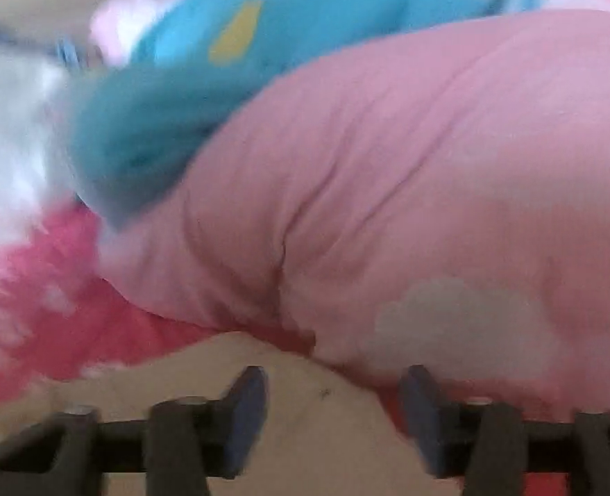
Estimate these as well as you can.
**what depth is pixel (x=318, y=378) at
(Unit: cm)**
31.8 cm

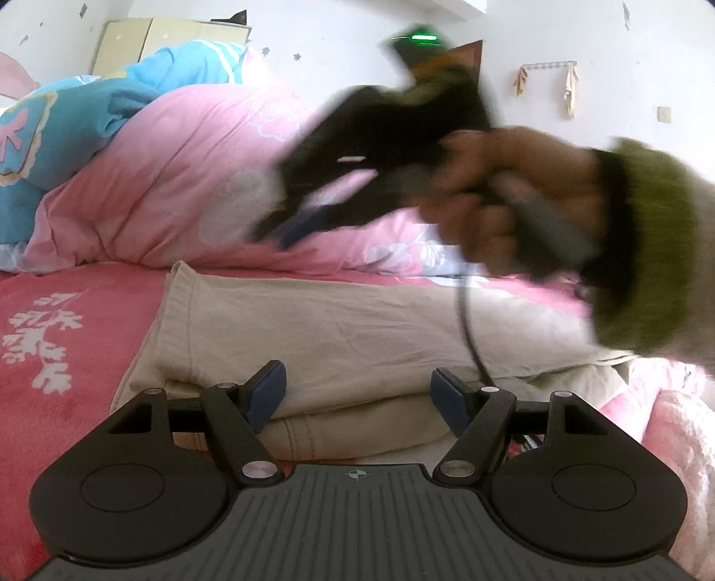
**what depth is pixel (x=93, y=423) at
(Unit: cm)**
11.2 cm

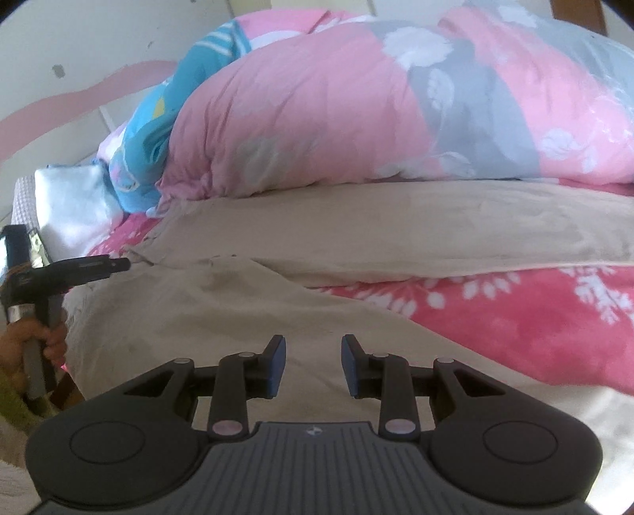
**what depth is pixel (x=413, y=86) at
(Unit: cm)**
32.4 cm

